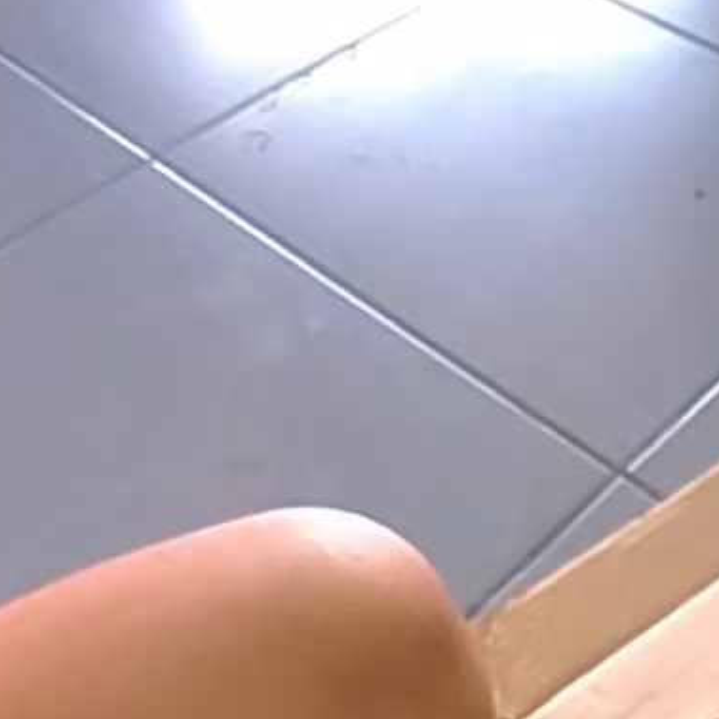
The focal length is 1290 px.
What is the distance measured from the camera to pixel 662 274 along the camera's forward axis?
91.0cm

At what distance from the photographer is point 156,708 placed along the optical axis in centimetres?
39.6

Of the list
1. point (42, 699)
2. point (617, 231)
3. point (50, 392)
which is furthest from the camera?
point (617, 231)

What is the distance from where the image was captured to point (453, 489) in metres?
0.71

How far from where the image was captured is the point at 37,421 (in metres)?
0.75

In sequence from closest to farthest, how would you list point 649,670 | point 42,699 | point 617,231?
1. point 42,699
2. point 649,670
3. point 617,231

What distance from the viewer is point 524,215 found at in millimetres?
908

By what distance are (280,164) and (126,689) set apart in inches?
22.79

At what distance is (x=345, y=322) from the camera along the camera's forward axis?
2.594ft

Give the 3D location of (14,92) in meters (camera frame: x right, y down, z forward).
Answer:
(-0.263, -0.204, 0.972)

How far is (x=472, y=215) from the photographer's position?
2.980 feet

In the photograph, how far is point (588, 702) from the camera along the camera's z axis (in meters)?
0.62

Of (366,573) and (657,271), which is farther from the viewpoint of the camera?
(657,271)

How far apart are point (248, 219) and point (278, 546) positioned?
1.580ft

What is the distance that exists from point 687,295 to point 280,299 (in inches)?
11.71

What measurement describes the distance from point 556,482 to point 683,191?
29.2 cm

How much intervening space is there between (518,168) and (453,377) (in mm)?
212

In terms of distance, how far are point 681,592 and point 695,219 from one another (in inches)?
12.96

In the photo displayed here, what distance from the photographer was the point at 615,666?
0.63 metres

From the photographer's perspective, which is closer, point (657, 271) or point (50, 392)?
point (50, 392)

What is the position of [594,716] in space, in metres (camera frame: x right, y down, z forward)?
(0.110, 0.167, 0.618)

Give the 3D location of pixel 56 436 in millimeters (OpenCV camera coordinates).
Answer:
(-173, 44, 738)
